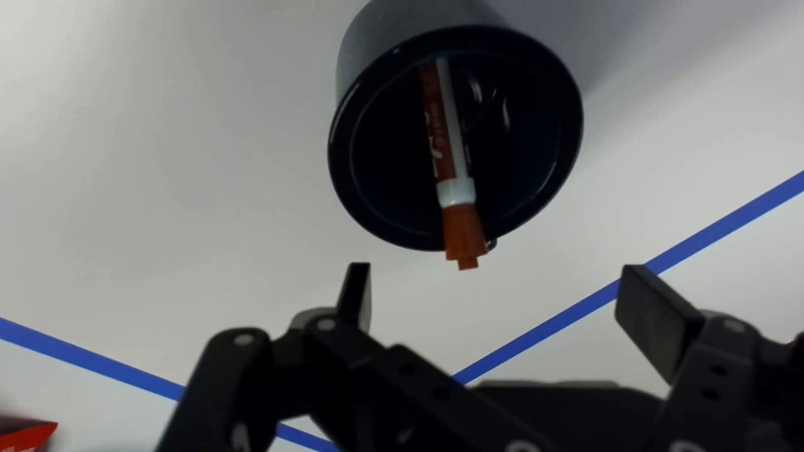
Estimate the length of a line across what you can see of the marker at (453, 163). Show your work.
True size ≈ 1.7 cm
Endpoints: (433, 167), (470, 160)
Size in the image = √((470 − 433)² + (167 − 160)²) = 38 px
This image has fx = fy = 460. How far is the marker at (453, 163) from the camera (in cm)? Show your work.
Depth = focal length × true size / size in the image = 460 × 1.7 / 38 = 20.6 cm
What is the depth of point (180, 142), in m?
0.265
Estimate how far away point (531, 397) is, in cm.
9.3
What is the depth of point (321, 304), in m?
0.368
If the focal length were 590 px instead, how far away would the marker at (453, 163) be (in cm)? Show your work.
Depth = focal length × true size / size in the image = 590 × 1.7 / 38 = 26.4 cm
